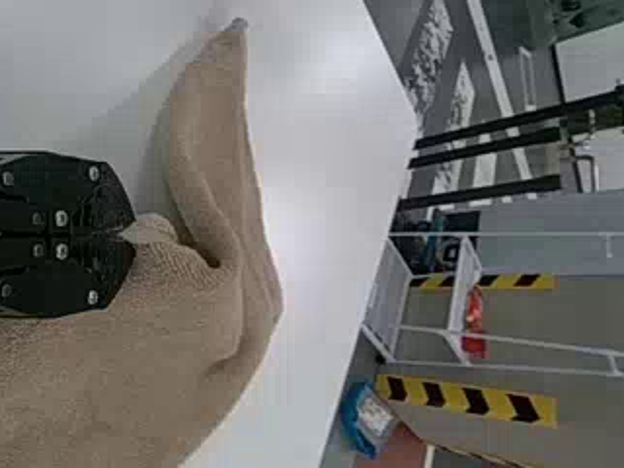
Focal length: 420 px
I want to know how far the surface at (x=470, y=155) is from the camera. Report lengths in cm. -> approximately 234.1 centimetres
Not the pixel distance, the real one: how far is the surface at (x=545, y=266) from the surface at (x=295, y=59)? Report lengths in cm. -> approximately 211.0 centimetres
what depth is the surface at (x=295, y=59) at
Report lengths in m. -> approximately 0.510 metres
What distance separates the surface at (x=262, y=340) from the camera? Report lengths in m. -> approximately 0.370 metres
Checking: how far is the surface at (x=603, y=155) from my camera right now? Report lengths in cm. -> approximately 708.1 centimetres
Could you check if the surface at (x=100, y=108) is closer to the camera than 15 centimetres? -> no
